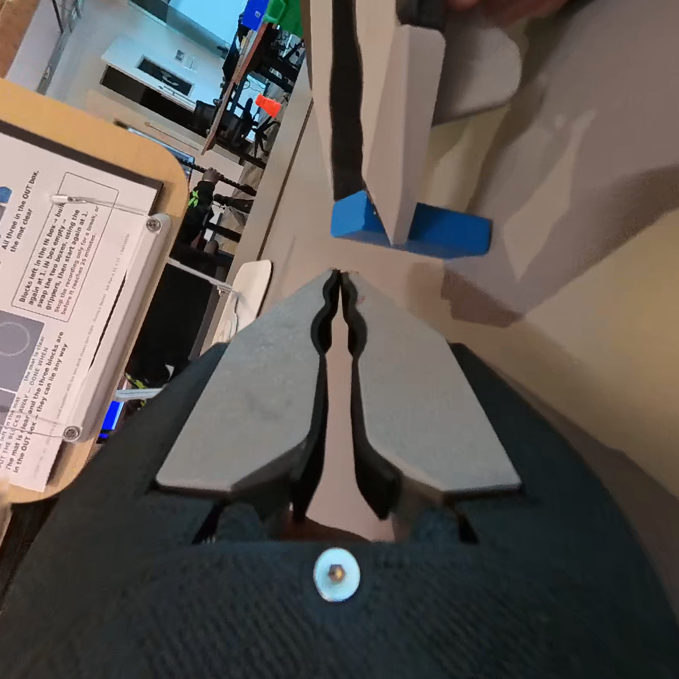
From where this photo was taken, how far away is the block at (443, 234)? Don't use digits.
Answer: Fifteen centimetres.
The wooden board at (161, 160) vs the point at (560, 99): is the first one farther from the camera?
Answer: Yes.
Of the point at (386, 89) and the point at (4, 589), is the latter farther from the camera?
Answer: Yes.
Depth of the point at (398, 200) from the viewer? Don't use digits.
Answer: Thirteen centimetres.
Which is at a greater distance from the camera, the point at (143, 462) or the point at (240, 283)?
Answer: The point at (240, 283).
